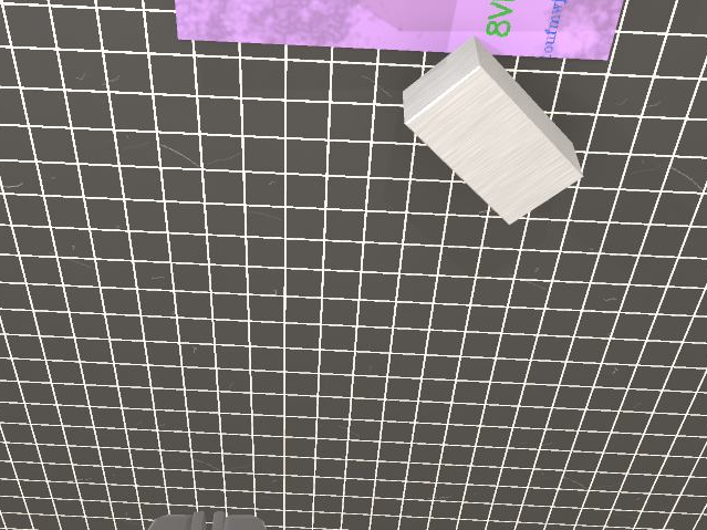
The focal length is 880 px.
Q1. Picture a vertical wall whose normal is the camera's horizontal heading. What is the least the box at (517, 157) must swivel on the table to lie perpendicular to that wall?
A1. approximately 44 deg

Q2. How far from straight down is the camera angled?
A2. approximately 40 deg

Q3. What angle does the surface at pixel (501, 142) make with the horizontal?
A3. approximately 0 deg

